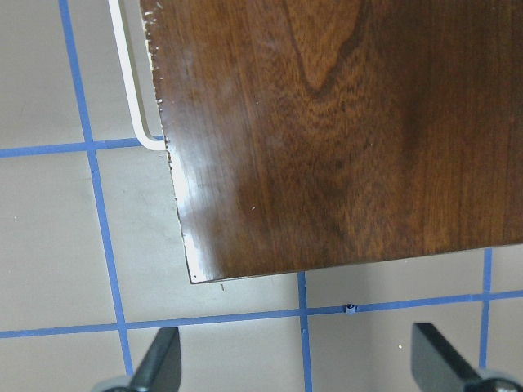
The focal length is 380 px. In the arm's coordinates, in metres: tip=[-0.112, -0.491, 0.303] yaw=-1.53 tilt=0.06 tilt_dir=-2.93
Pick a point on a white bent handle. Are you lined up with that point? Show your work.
White bent handle: at (140, 128)
Where the gripper would land: (281, 256)
Gap right in the image ~ -0.105 m
Gap up in the image ~ 0.089 m
Image right, in the arm's axes = (cos(yaw), sin(yaw)) = (cos(-1.53), sin(-1.53)) = (0.041, -0.999)
Image up, in the arm's axes = (-sin(yaw), cos(yaw)) = (0.999, 0.041)
Move = gap right * image right + gap up * image up = -0.105 * (0.041, -0.999) + 0.089 * (0.999, 0.041) = (0.085, 0.109) m
Goal = tip + move = (-0.112, -0.491) + (0.085, 0.109) = (-0.027, -0.382) m
Length of the move = sqrt(0.085**2 + 0.109**2) = 0.138 m
Lined up (within 0.02 m)? 0.138 >= 0.02, so no
